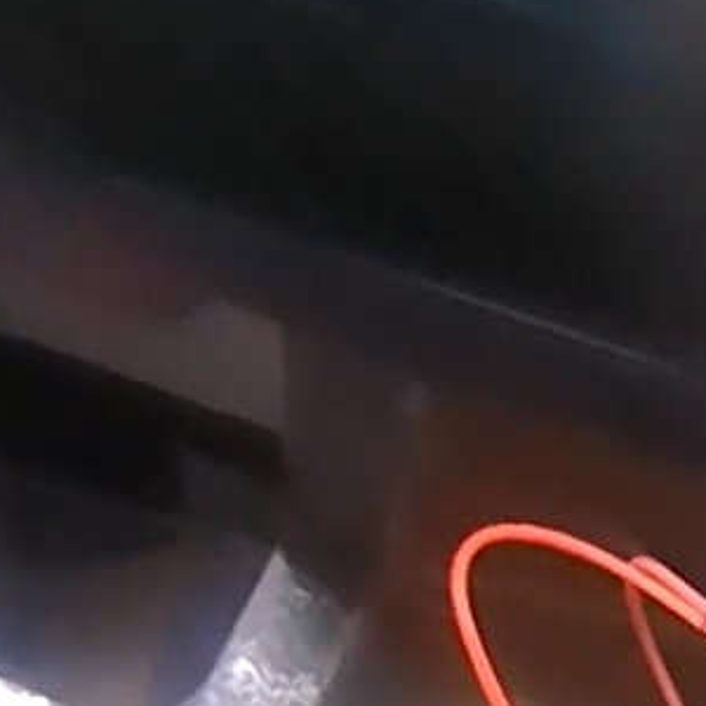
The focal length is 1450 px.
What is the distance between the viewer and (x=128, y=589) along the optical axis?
4.229 ft

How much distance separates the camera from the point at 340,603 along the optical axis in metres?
0.796

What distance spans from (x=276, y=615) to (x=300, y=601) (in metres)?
0.015

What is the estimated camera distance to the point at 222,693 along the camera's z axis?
752 millimetres

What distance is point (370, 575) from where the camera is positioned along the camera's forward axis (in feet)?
2.617

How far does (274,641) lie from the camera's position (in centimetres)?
78.6

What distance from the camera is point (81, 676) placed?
1226 millimetres

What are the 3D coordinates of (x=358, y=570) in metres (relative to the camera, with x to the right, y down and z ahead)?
(0.003, 0.117, 0.792)

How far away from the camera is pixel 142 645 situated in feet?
4.079

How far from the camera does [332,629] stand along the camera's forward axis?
30.90 inches

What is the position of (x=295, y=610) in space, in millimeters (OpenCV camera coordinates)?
(-31, 139, 791)

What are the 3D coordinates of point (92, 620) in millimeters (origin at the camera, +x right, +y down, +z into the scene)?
(-226, 231, 1270)

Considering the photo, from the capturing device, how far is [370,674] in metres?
0.835
